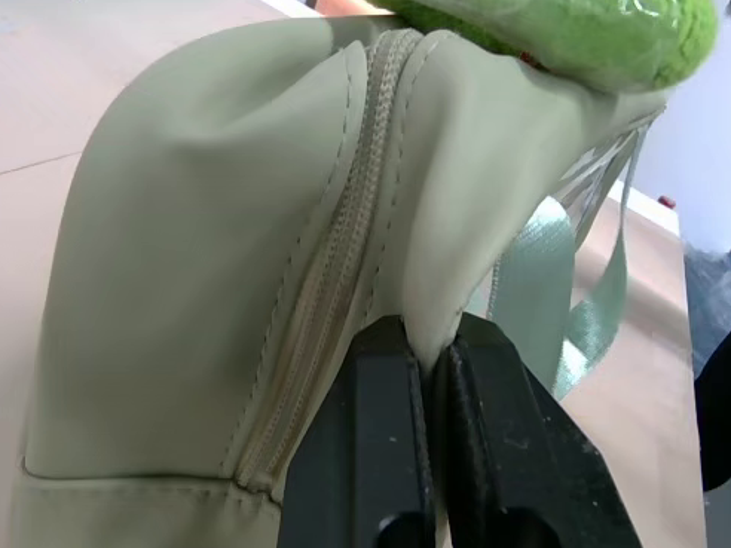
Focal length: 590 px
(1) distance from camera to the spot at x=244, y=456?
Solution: The distance from the camera to the spot at x=244, y=456 is 4.2 inches.
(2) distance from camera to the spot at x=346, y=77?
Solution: The distance from the camera to the spot at x=346, y=77 is 3.9 inches.
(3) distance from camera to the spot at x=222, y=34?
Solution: The distance from the camera to the spot at x=222, y=34 is 4.1 inches.
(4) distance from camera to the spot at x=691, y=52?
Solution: The distance from the camera to the spot at x=691, y=52 is 4.2 inches.
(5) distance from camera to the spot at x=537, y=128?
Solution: The distance from the camera to the spot at x=537, y=128 is 4.1 inches.
